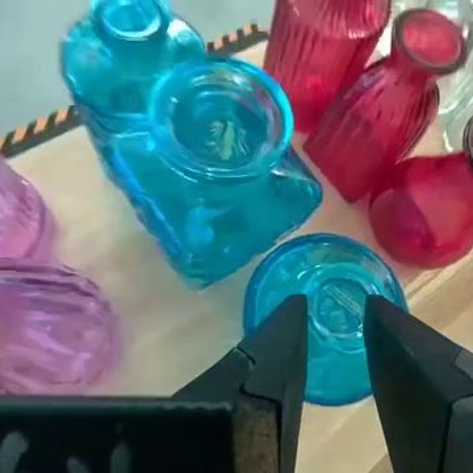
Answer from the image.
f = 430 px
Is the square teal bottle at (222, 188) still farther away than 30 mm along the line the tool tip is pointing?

yes

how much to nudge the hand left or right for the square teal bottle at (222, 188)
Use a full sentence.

The sideways correction needed to align the end effector with the square teal bottle at (222, 188) is 0.039 m left.

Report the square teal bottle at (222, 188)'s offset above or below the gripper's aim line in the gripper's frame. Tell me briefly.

The gripper should go 0.021 m up.

